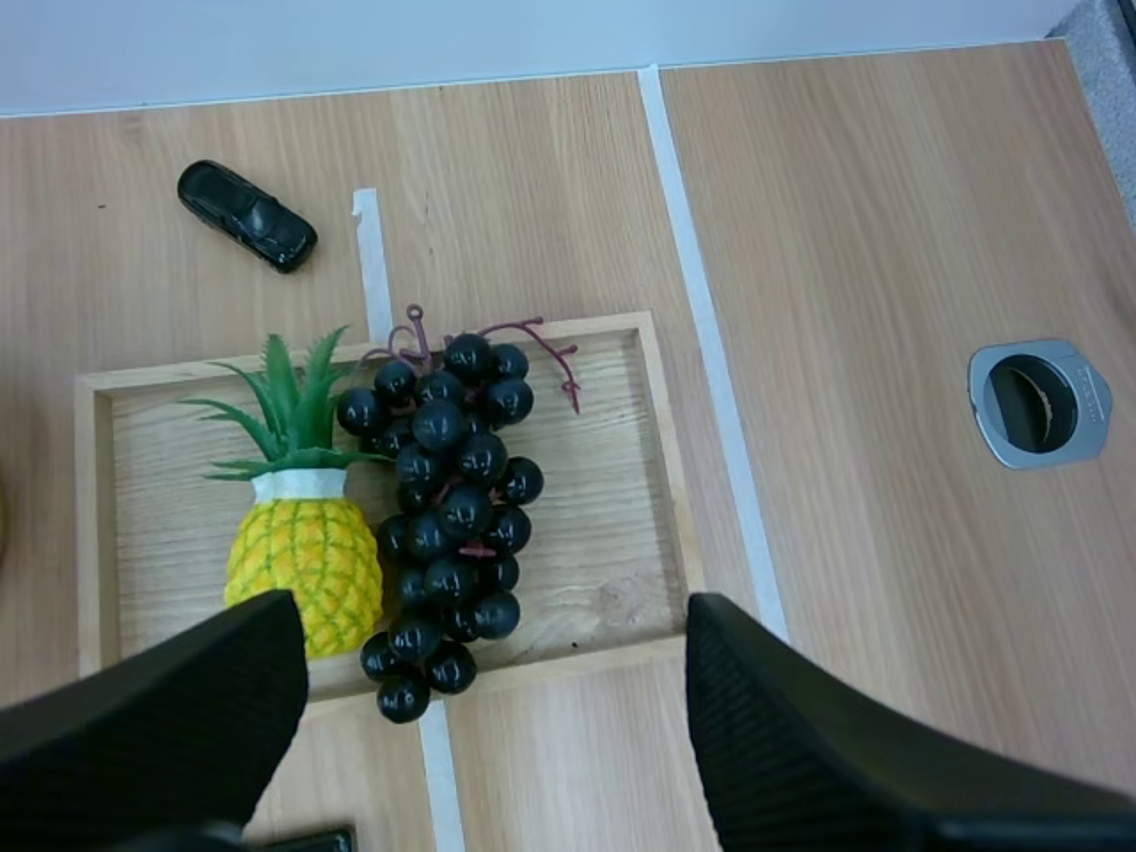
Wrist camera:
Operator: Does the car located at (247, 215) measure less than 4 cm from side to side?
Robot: yes
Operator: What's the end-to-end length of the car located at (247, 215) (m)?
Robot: around 0.070 m
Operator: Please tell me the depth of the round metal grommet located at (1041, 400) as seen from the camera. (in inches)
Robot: Depth: 14.7 in.
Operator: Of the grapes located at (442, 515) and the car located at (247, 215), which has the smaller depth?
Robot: I'd say the grapes.
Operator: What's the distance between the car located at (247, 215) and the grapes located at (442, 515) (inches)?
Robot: 7.2 in
